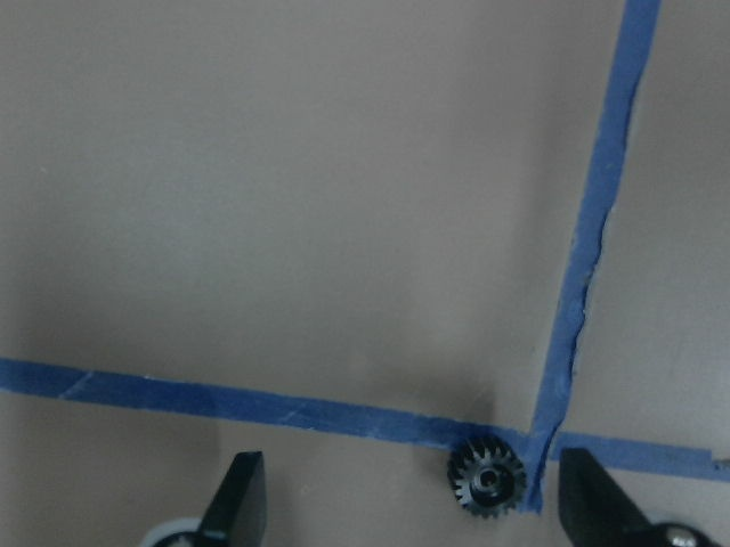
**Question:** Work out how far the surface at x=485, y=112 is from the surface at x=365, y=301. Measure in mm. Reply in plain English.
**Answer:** The surface at x=485, y=112 and the surface at x=365, y=301 sit about 64 millimetres from each other.

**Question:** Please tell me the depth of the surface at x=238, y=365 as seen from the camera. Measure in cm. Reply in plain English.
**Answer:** From the viewpoint of this photo, the surface at x=238, y=365 is 16 centimetres away.

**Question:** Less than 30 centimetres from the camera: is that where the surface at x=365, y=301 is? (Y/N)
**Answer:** Y.

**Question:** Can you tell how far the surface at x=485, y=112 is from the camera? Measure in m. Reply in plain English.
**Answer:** The z-distance from the camera to the surface at x=485, y=112 is 0.15 metres.

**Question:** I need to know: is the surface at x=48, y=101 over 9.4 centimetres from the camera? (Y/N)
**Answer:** Y.

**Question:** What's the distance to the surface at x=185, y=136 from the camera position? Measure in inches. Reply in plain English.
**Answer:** In this image, the depth of the surface at x=185, y=136 is roughly 6 inches.

